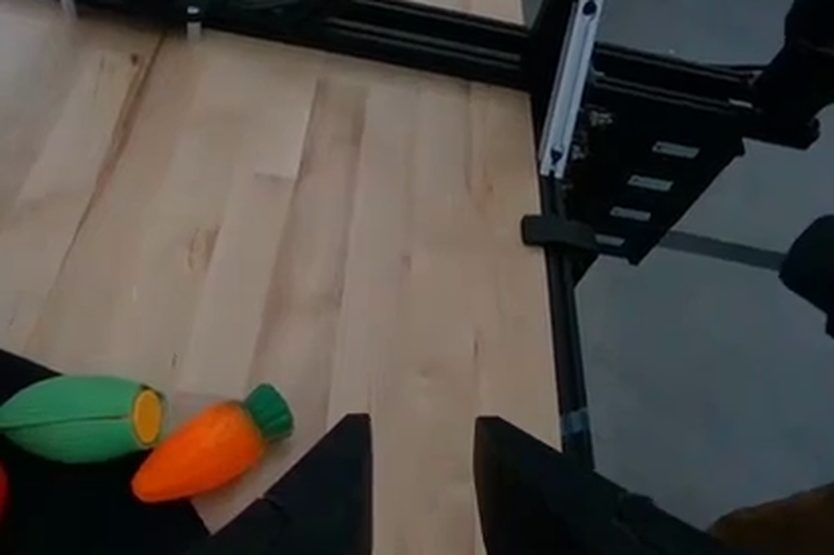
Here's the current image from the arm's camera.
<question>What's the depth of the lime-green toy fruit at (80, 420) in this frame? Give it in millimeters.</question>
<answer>About 321 mm from the camera.</answer>
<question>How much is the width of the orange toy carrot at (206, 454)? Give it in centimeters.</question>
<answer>Maybe 3.8 cm.</answer>
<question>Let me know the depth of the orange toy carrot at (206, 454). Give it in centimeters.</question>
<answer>Looks like 33.9 cm.</answer>
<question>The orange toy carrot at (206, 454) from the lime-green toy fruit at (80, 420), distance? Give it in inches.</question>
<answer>About 2.5 in apart.</answer>
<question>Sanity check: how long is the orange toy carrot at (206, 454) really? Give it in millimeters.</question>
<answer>It comes to about 91 mm.</answer>
